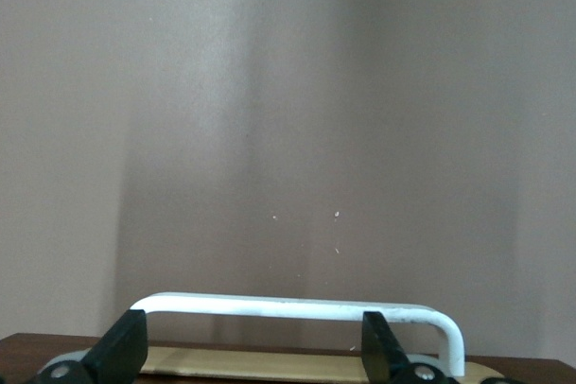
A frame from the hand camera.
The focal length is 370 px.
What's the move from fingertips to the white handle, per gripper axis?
43 mm left, 9 mm up, 11 mm forward.
